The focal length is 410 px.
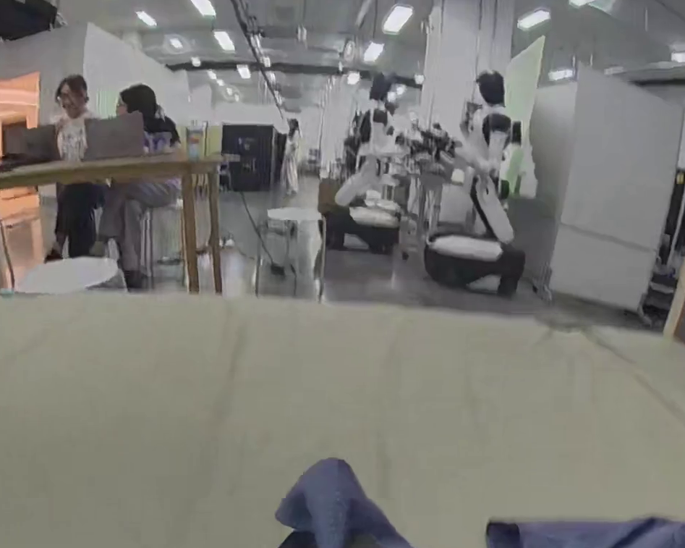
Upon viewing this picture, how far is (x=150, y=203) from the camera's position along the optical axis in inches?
87.34

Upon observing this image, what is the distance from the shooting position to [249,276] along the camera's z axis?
2.640 metres

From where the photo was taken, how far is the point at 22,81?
16.746 ft

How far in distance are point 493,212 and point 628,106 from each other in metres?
1.401

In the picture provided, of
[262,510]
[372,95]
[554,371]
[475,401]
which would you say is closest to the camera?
[262,510]

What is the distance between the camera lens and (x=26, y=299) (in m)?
0.726

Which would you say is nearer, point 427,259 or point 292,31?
point 427,259

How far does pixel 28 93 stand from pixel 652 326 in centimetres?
879.6

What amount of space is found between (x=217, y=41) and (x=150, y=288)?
23.381 feet

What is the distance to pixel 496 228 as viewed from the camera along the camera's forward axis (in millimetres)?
2835

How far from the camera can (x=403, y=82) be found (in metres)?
7.873

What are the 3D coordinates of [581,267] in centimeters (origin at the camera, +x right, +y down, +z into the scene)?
(181.8, -12.1, 283.8)

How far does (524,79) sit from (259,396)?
378.2cm

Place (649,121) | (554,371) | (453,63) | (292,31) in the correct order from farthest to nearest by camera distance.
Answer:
(292,31) → (453,63) → (649,121) → (554,371)

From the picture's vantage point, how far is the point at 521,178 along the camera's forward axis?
3228 mm

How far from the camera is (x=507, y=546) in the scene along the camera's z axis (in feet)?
0.914

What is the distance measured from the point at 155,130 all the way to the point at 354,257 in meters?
1.897

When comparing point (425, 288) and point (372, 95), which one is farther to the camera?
point (372, 95)

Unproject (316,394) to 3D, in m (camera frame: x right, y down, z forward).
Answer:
(-0.033, 0.151, 0.502)

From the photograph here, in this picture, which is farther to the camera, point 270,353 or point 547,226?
point 547,226

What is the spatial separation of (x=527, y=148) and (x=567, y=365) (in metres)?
3.146

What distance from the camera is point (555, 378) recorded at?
24.33 inches

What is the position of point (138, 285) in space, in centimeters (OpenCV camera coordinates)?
(-120.4, 3.0, 226.1)
